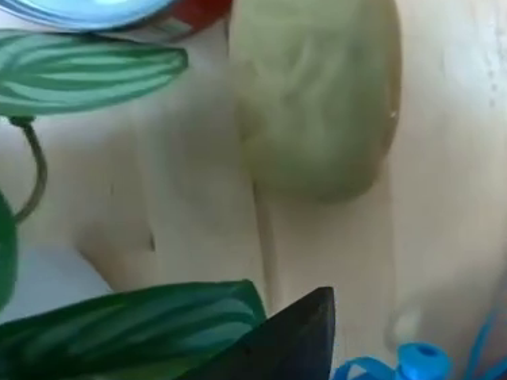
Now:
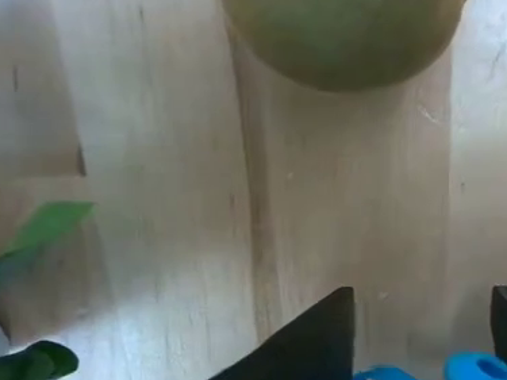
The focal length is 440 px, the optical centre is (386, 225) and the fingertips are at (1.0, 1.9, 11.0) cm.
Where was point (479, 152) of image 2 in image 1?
[414, 229]
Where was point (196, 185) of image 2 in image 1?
[228, 255]
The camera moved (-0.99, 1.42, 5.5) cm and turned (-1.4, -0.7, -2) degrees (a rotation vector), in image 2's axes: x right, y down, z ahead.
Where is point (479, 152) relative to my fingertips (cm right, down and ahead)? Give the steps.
Match in image 1: (414, 229)
Lens distortion: small
Corrected for the turn = (414, 229) rotated by (1.4, 0.7, 2) degrees = (419, 219)
Parallax in y = 219 − 152 = 67 px
Pixels from centre = 219 − 225 = -6 px
Depth = (focal length × move down − pixels from centre × move ahead) / parallax = (440 × 1.42 − (-6) × 5.5) / 67 = (624.8 − (-33)) / 67 = 657.8 / 67 = 9.8 cm
Right of the camera = (x − centre x) × depth / focal length = (479 − 386) × 9.8 / 440 = 2.1 cm
Down from the camera = (y − centre y) × depth / focal length = (152 − 225) × 9.8 / 440 = -1.6 cm
From the fingertips = (right, down, depth) − fingertips = (2.1, -1.6, 9.8) − (1.0, 1.9, 11.0) = (1.1, -3.5, -1.2) cm
If I closed now, would that point be between the fingertips? no
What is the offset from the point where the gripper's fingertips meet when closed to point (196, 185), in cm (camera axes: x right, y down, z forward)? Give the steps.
Match in image 1: (228, 255)
Lens distortion: small
Corrected for the turn = (228, 255) rotated by (1.4, 0.7, 2) degrees = (233, 239)
Parallax in y = 239 − 185 = 54 px
Pixels from centre = 239 − 225 = 14 px
Depth = (focal length × move down − pixels from centre × move ahead) / parallax = (440 × 1.42 − 14 × 5.5) / 54 = (624.8 − 77) / 54 = 547.8 / 54 = 10.1 cm
Right of the camera = (x − centre x) × depth / focal length = (196 − 386) × 10.1 / 440 = -4.4 cm
Down from the camera = (y − centre y) × depth / focal length = (185 − 225) × 10.1 / 440 = -0.9 cm
From the fingertips = (right, down, depth) − fingertips = (-4.4, -0.9, 10.1) − (1.0, 1.9, 11.0) = (-5.4, -2.8, -0.9) cm
If I closed now, would that point be between the fingertips? no
